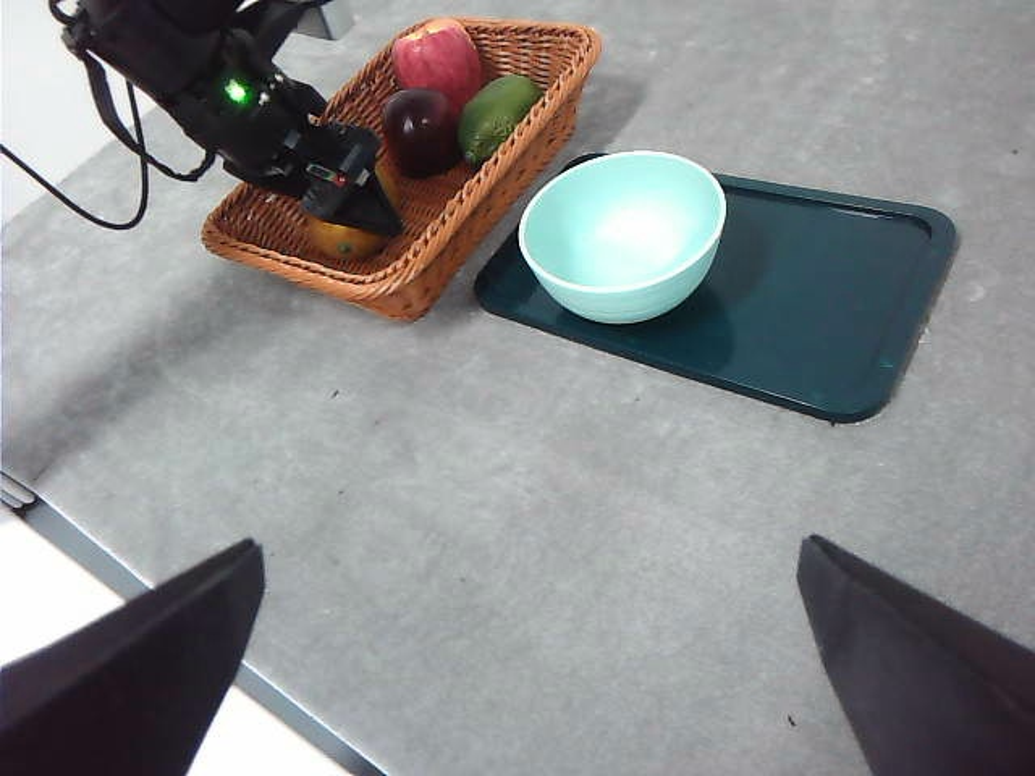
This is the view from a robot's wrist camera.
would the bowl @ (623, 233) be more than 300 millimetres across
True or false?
False
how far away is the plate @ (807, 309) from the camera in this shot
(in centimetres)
Roughly 41.9 centimetres.
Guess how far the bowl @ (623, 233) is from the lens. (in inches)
Somewhere near 18.5 inches.
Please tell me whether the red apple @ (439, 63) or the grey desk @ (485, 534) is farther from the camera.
The more distant is the red apple.
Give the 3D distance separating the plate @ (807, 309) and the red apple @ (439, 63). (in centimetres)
Just about 33.9 centimetres.
